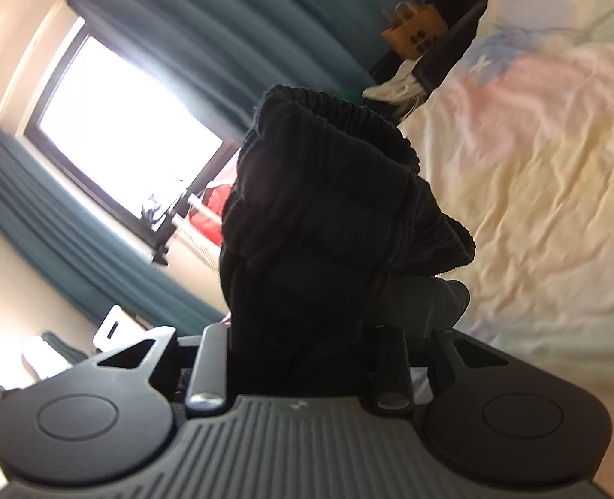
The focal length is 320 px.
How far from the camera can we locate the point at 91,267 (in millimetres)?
1887

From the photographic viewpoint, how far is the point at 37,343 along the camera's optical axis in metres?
1.470

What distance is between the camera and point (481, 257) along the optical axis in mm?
368

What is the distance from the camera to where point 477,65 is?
58.1cm

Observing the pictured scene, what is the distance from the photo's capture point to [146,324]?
203.0 cm

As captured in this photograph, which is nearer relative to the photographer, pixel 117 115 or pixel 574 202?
pixel 574 202

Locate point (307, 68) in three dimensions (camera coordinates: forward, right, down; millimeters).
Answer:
(1479, 7, -939)

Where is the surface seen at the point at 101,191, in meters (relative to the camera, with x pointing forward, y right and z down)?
(1.848, -1.413, -0.384)

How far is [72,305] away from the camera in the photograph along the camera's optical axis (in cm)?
196.9

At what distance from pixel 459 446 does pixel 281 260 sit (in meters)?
0.057

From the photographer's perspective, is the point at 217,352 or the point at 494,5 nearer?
the point at 217,352

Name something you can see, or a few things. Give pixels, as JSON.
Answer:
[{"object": "black ribbed elastic waistband", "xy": [338, 173]}, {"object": "bright window", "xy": [124, 131]}]

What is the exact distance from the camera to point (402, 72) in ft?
4.140

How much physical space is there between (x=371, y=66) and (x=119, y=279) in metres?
2.035

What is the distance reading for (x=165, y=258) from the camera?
1962 mm

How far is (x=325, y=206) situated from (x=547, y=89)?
1.856 feet

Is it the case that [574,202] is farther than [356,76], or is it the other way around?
[356,76]

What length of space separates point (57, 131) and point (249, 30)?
1.528 meters
